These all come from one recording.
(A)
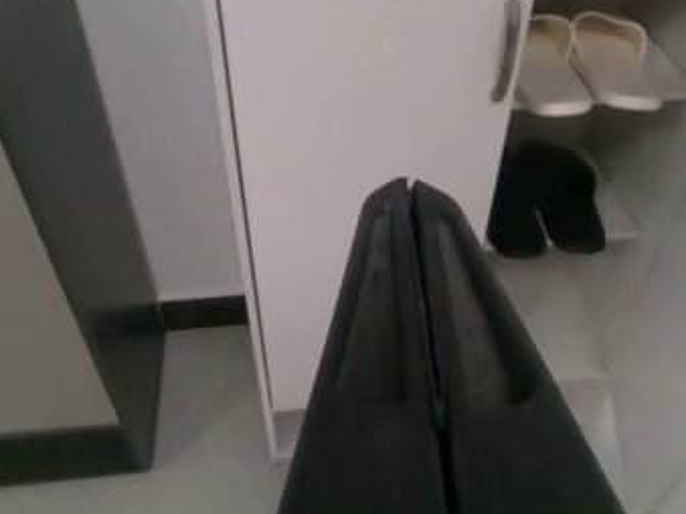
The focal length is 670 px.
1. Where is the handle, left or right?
right
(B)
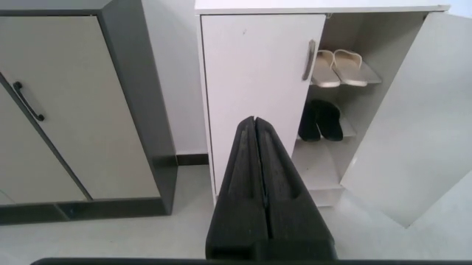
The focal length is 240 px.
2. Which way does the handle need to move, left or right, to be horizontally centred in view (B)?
right
